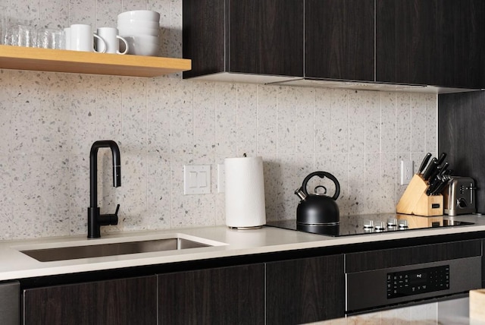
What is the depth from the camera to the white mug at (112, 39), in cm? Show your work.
Edges: (96, 45), (128, 45)
Physical size across the line of sight ≈ 12.2 cm
Size in pixels = 128 - 96 = 32 px
Focal length ≈ 660 px
Distance from the camera = focal length × physical size / size in pixels = 660 × 12.2 / 32 = 251.6 cm
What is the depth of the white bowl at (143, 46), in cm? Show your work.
Edges: (125, 46), (159, 46)
Physical size across the line of sight ≈ 13.5 cm
Size in pixels = 159 - 125 = 34 px
Distance from the camera = focal length × physical size / size in pixels = 660 × 13.5 / 34 = 262.1 cm
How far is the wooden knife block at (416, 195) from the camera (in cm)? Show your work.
Edges: (396, 206), (443, 205)
Physical size across the line of sight ≈ 24.8 cm
Size in pixels = √((443 - 396)² + (206 - 205)²) = 47 px
Distance from the camera = focal length × physical size / size in pixels = 660 × 24.8 / 47 = 348.3 cm
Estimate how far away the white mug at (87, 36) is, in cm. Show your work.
Edges: (68, 42), (105, 42)
Physical size across the line of sight ≈ 13.6 cm
Size in pixels = 105 - 68 = 37 px
Distance from the camera = focal length × physical size / size in pixels = 660 × 13.6 / 37 = 242.6 cm
